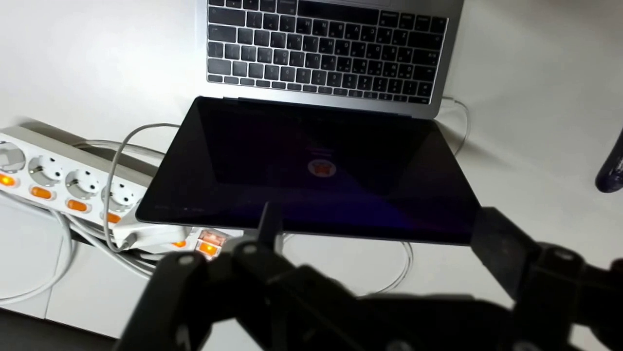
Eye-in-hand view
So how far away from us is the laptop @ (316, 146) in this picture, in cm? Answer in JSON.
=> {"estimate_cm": 38.5}
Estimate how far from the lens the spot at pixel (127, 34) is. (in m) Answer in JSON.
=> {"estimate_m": 0.414}
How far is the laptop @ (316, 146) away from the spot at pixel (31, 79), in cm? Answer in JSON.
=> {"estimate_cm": 35.0}
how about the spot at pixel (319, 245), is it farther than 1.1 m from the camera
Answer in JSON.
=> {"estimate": false}
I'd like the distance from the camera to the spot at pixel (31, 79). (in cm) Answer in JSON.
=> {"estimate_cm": 42.5}
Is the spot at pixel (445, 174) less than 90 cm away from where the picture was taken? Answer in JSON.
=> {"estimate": true}
